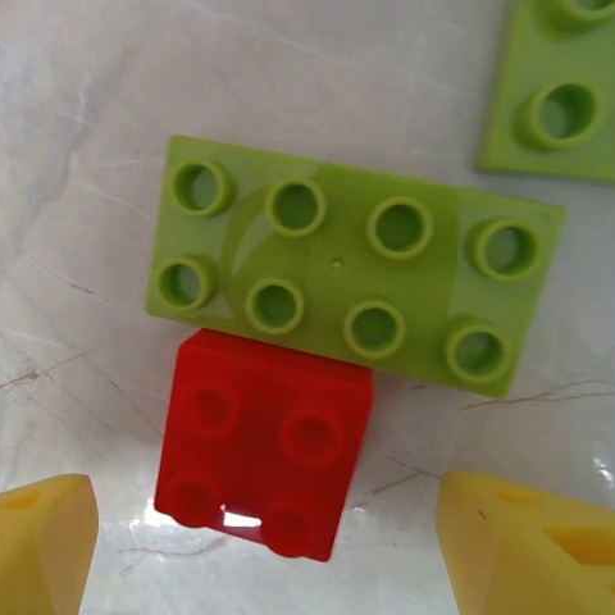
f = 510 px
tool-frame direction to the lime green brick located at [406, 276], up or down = up
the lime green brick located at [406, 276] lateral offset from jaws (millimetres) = 22 right
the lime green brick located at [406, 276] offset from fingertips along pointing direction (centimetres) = 0.6
